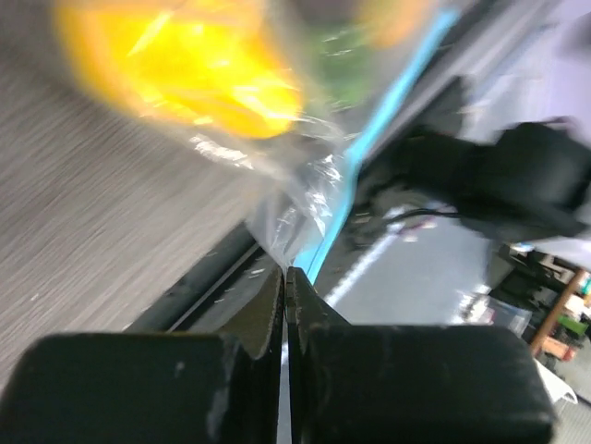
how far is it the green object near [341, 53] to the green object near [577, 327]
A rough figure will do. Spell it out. Three hundred ten centimetres.
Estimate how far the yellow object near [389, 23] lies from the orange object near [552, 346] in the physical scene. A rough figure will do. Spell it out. Two hundred ninety-seven centimetres.
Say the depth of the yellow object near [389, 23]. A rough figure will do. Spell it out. Twenty-seven centimetres.
